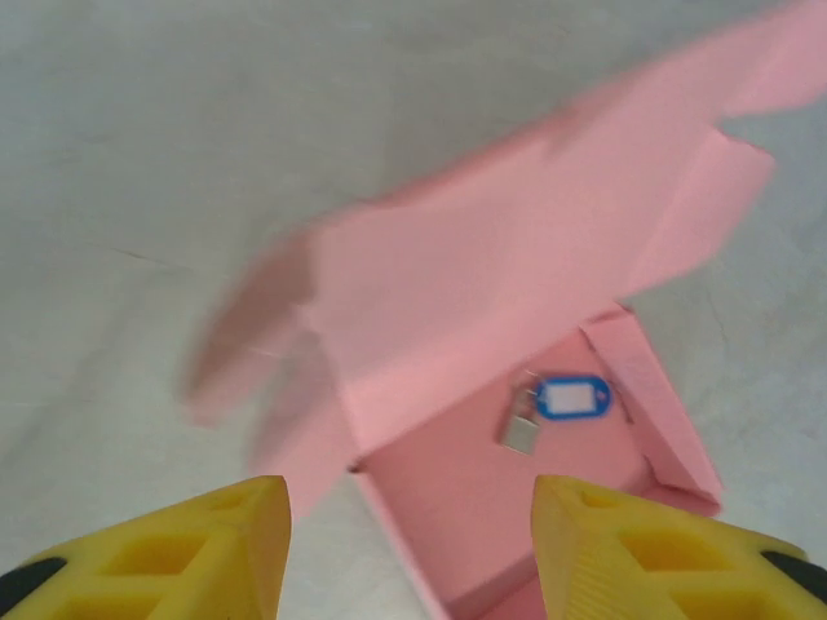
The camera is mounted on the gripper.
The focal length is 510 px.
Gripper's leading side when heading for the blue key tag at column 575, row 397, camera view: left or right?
Right
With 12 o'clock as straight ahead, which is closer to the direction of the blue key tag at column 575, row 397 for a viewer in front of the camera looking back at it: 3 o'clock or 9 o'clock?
9 o'clock
